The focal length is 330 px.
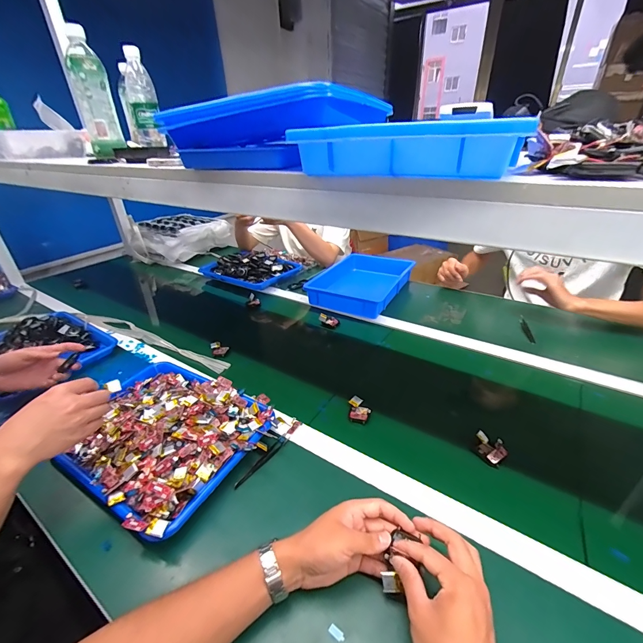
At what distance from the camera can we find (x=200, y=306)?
170.3cm

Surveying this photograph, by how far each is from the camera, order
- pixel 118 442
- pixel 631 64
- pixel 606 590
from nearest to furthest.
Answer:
pixel 606 590, pixel 118 442, pixel 631 64

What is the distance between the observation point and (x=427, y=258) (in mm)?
2520

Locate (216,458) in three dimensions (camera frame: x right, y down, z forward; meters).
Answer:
(-0.153, 0.199, 0.477)

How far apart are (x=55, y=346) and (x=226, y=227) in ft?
3.031

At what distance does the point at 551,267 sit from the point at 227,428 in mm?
971

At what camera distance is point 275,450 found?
0.535 metres

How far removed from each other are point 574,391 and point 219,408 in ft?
2.177

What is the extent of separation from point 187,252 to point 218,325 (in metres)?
0.639

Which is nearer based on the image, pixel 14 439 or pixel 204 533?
pixel 14 439

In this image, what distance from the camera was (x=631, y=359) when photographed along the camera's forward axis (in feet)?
2.452

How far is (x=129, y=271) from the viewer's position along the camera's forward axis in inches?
53.31

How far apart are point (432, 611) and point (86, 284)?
4.548 ft

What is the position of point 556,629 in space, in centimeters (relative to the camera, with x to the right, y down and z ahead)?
(24.9, 32.6, 34.7)

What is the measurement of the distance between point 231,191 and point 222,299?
4.527ft

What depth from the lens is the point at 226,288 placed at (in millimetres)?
1187

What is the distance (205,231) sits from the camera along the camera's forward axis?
133.0 cm

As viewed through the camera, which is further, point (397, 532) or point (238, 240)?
point (238, 240)

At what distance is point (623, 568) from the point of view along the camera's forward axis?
389 millimetres

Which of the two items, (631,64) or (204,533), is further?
(631,64)

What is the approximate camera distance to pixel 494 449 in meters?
0.509

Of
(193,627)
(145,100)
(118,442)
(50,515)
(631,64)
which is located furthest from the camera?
(631,64)

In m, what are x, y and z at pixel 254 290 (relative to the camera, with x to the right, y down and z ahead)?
(-0.216, -0.100, 1.063)
